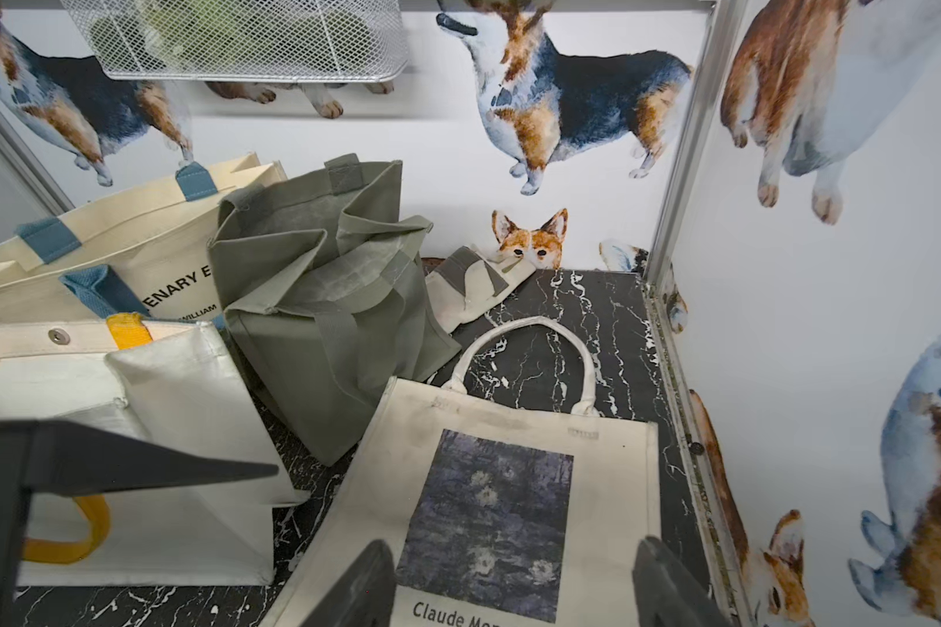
The lateral shift required before the jaws line up with the grey-green bag at (313, 257) is 8.3 in left.
Along the camera's viewing axis, the grey-green bag at (313, 257) is 15.8 in out.
